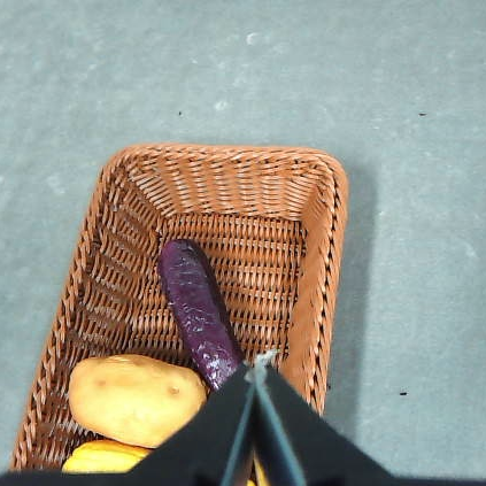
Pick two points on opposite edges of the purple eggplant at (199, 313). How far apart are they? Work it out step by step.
Real span ≈ 3.6 cm
Edge pixels: (176, 322), (223, 304)
Apparent span = √((223 - 176)² + (322 - 304)²) = 50 px
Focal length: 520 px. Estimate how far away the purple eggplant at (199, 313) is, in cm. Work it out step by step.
Depth = focal length · real span / apparent span = 520 · 3.6 / 50 = 37.4 cm
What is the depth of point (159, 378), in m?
0.334
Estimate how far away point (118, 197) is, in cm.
40.9
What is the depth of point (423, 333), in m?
0.385
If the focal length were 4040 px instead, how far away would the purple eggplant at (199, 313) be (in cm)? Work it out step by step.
Depth = focal length · real span / apparent span = 4040 · 3.6 / 50 = 290.9 cm
